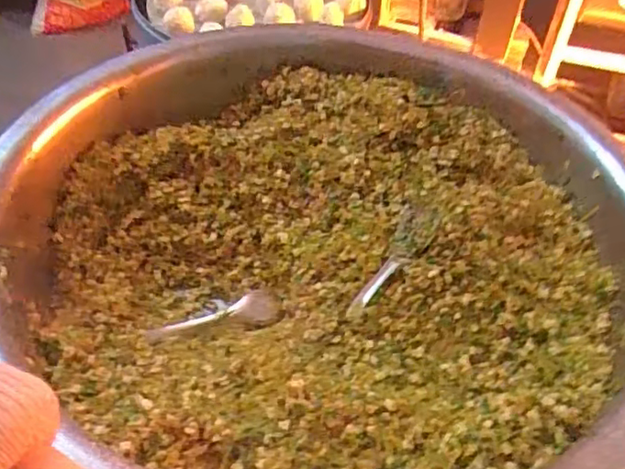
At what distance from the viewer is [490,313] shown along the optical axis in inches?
27.39

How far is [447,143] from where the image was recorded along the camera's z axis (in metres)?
0.819

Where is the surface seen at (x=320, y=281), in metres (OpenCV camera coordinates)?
(0.010, 0.058, 0.737)

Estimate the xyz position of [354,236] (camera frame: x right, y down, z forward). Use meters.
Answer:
(0.052, 0.003, 0.749)

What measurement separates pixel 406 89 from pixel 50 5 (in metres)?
2.198

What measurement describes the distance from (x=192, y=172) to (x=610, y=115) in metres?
1.850

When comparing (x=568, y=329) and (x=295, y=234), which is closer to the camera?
(x=568, y=329)

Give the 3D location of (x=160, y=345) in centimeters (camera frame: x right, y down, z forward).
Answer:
(-17.1, 12.6, 67.6)

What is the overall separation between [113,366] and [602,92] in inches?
80.22

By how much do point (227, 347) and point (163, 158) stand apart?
285 mm

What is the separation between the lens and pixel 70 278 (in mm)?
695

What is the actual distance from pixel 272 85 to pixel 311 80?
0.059 m

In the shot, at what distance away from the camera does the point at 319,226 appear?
775 mm

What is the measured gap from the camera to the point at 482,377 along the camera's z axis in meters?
0.671

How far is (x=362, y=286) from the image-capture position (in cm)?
71.6

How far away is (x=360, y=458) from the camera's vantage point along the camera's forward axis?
0.525 meters

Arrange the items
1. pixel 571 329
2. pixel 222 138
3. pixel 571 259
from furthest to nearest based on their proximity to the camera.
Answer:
pixel 222 138, pixel 571 259, pixel 571 329

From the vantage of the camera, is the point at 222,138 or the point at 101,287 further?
the point at 222,138

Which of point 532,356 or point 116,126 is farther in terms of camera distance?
point 116,126

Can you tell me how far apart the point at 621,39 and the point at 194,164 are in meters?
1.786

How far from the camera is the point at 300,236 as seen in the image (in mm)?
775

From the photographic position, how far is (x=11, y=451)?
292 millimetres

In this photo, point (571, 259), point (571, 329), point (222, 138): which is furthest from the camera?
point (222, 138)
